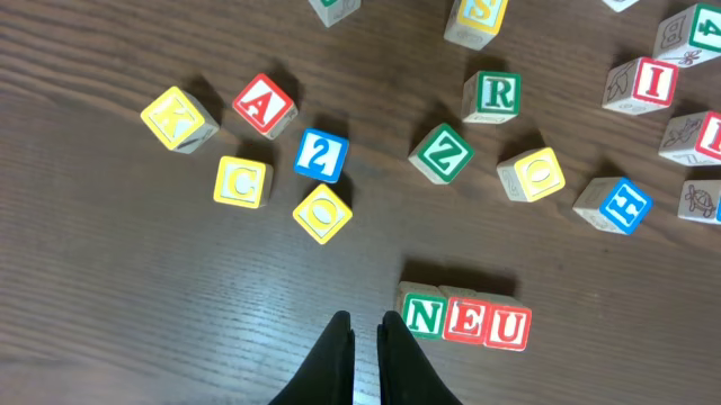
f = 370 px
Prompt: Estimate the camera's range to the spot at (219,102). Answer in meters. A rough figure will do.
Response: About 0.26 m from the camera.

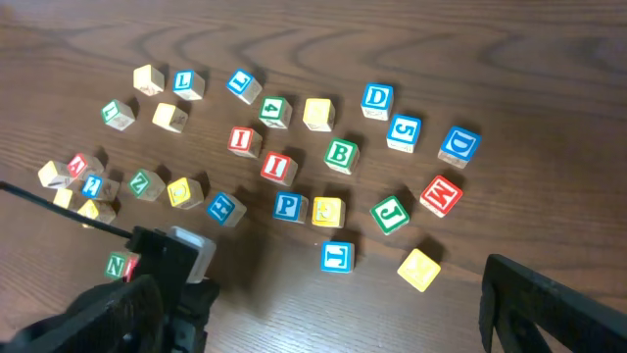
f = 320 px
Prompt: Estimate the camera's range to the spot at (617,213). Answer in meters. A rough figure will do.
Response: About 0.30 m from the camera.

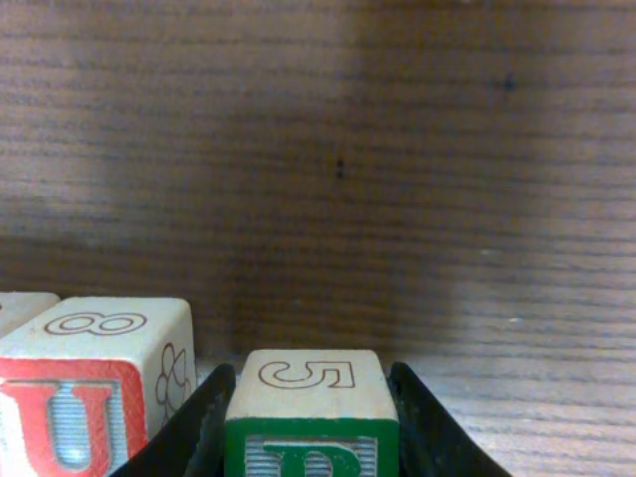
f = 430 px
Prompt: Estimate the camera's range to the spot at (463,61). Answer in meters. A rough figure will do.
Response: About 0.09 m from the camera.

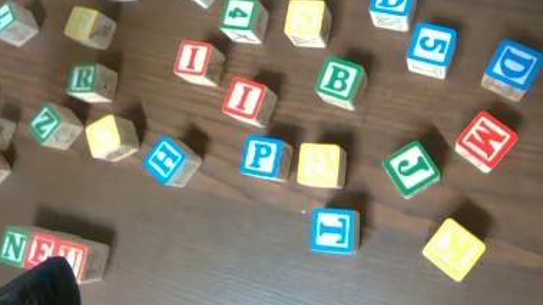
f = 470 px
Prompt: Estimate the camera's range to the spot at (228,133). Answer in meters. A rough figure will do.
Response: About 0.41 m from the camera.

